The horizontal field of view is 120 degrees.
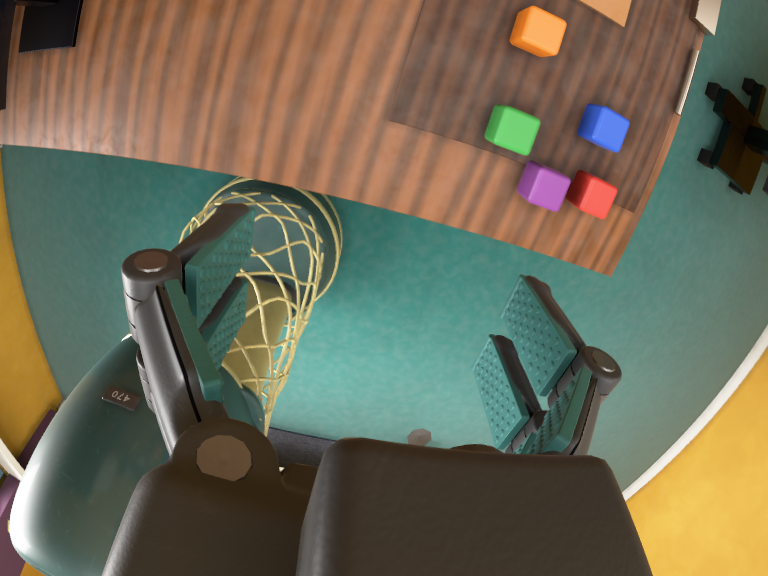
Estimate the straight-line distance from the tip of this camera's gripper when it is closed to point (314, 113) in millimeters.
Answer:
508

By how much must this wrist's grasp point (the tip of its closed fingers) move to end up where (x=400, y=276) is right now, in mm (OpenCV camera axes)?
(72, -55, 1404)

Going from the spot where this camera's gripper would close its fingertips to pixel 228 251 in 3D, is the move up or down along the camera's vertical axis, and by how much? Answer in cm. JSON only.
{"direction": "up", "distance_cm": 1.8}

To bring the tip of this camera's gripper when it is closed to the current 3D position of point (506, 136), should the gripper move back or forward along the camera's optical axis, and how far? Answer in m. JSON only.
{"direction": "forward", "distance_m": 0.363}

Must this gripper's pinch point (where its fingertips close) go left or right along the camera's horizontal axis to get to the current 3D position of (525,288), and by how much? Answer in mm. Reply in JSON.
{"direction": "right", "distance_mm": 55}

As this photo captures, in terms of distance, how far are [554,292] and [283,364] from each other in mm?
1375

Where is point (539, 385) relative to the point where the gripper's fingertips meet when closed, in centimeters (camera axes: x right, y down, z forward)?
(5.2, 2.4, -3.0)

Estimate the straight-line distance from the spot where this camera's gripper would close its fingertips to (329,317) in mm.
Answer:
1533

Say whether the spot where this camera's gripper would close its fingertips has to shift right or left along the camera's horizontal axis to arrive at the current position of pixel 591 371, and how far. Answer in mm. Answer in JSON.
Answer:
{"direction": "right", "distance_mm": 61}

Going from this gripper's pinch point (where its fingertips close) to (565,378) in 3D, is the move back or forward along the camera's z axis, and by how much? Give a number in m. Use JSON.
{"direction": "back", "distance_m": 0.036}

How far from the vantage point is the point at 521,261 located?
150.6 centimetres

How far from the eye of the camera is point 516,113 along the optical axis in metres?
0.480

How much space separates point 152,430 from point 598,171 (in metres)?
0.846

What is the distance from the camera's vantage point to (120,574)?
24mm

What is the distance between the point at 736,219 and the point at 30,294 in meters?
4.274

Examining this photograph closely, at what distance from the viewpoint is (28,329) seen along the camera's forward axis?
5.366 ft

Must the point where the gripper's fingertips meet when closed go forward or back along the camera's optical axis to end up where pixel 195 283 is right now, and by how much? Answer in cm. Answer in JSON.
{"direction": "back", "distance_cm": 5.2}

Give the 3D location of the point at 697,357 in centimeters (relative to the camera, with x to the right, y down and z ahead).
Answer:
(220.0, 48.8, 188.0)

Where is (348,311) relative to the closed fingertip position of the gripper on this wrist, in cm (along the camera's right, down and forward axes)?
(-15.6, 9.8, 149.2)

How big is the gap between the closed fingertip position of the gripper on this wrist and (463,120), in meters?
0.506
